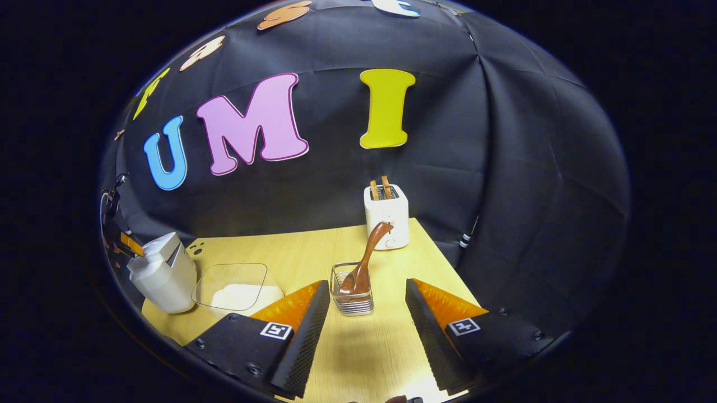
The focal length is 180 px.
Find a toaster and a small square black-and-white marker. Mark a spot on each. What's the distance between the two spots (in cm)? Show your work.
Toaster: at (386, 215), depth ≈ 48.1 cm
Small square black-and-white marker: at (275, 331), depth ≈ 6.0 cm
Difference in the image plane ≈ 11.9 cm
Depth difference = 48.1 - 6.0 = 42.1 cm
Distance = √(difference in the image plane² + depth difference²) = √(11.9² + 42.1²) = 43.7 cm
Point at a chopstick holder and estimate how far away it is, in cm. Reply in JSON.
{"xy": [351, 300], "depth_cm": 29.5}
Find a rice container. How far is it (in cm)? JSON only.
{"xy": [235, 289], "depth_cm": 36.9}
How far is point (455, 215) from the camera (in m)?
0.645
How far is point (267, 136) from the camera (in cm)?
44.4
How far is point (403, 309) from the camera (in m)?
0.320
